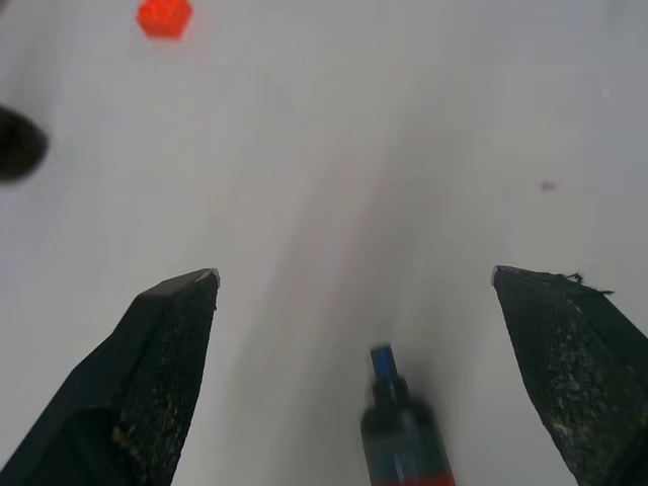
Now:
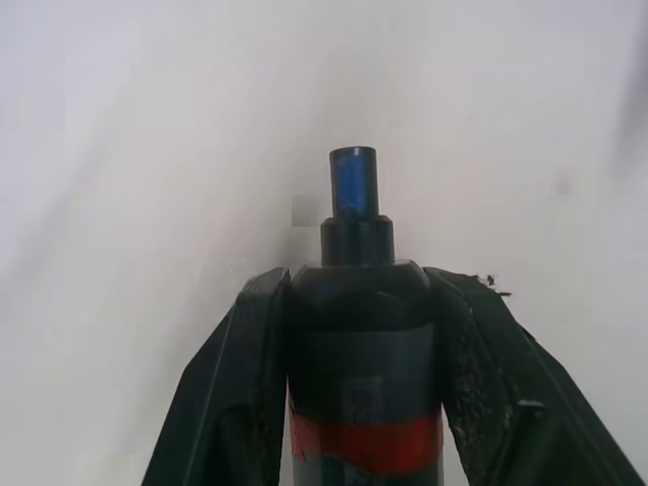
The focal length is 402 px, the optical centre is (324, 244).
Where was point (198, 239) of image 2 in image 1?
[289, 255]
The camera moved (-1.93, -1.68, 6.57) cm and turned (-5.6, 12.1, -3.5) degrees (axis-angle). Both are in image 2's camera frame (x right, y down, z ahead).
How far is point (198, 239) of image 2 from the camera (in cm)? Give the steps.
In image 1: (289, 255)
Lens distortion: small
Corrected for the turn = (289, 255) rotated by (5.6, -12.1, 3.5) degrees = (201, 210)
Disparity in y = 210 − 239 = -29 px
Pixels from centre = 210 − 244 = -34 px
Depth = (focal length × move down − pixels from centre × move ahead) / disparity = (402 × (-1.68) − (-34) × 6.57) / (-29) = (-675.36 − (-223.38)) / (-29) = -451.98 / (-29) = 15.6 cm
